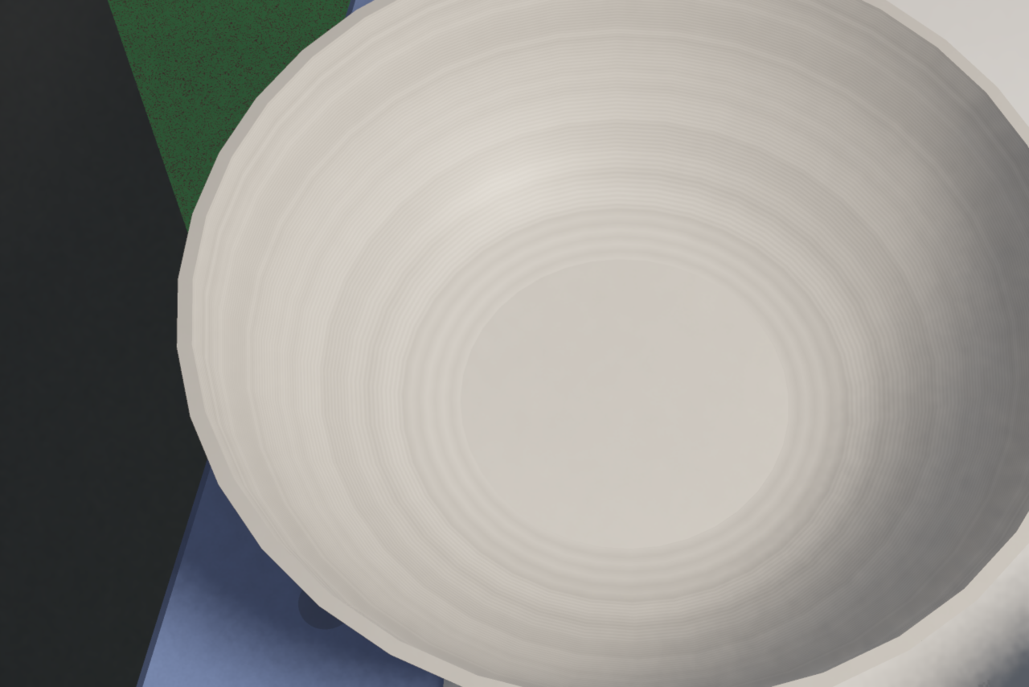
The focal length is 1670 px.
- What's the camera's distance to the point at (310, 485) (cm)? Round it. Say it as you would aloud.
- Thirty-five centimetres.
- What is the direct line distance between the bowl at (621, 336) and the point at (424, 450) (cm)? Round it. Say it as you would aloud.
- Six centimetres.
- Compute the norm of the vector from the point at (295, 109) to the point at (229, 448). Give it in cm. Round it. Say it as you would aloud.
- Nine centimetres.
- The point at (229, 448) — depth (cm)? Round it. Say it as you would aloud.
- Thirty-three centimetres.
